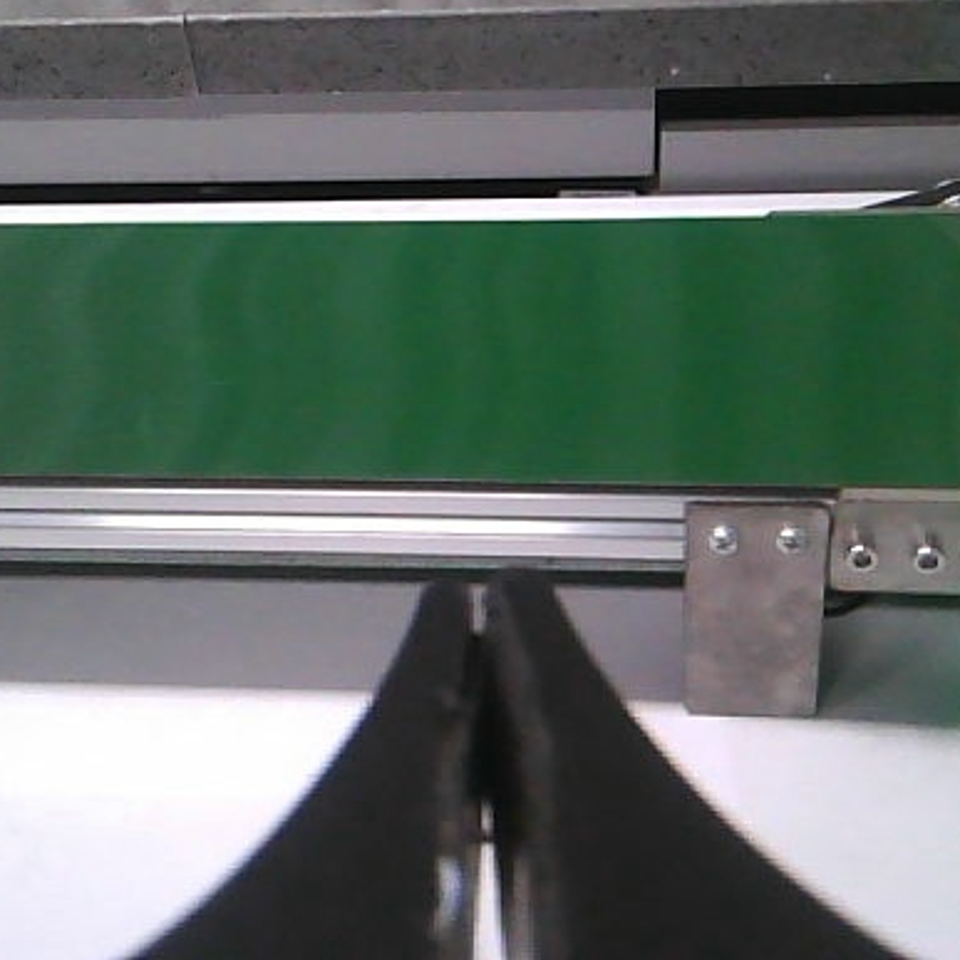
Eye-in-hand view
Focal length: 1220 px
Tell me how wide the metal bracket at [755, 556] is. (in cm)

Something like 3.3 centimetres.

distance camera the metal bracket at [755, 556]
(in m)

I'd say 0.293 metres.

